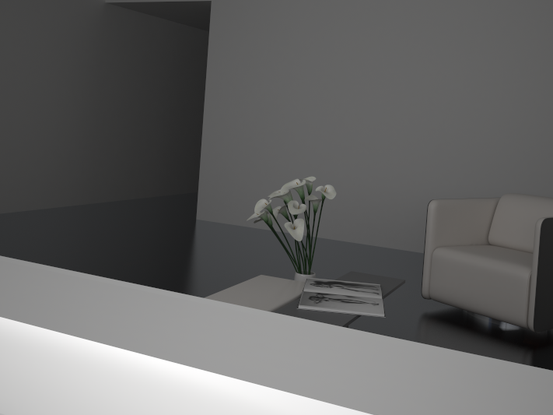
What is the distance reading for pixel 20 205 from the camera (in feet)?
22.5

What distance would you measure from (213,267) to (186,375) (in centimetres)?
461

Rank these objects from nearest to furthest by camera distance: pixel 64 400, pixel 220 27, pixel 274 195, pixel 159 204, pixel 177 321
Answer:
pixel 64 400 → pixel 177 321 → pixel 274 195 → pixel 220 27 → pixel 159 204

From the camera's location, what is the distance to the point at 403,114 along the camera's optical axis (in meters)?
6.09

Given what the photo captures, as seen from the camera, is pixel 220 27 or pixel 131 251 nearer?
pixel 131 251

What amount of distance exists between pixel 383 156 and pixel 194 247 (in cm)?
189

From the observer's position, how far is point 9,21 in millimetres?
6390

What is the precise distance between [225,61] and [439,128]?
2300 millimetres

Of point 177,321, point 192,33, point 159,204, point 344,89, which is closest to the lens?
point 177,321

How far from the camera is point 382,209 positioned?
6.25 meters

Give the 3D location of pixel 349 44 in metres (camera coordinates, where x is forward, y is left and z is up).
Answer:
(6.26, -0.68, 1.51)

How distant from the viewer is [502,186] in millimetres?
5760

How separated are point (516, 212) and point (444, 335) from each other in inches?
44.7

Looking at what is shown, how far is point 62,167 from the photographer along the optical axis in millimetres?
7295

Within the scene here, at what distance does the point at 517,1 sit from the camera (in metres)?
5.56

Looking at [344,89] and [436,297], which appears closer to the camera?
[436,297]

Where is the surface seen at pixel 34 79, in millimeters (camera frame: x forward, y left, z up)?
(6771, 2415, 1272)

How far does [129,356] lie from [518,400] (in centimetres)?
21

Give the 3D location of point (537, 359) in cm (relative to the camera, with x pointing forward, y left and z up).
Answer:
(343, -127, -73)

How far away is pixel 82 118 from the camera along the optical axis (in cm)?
744

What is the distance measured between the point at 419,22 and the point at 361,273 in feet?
10.5

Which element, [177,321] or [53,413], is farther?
[177,321]

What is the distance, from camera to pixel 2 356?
0.44 meters
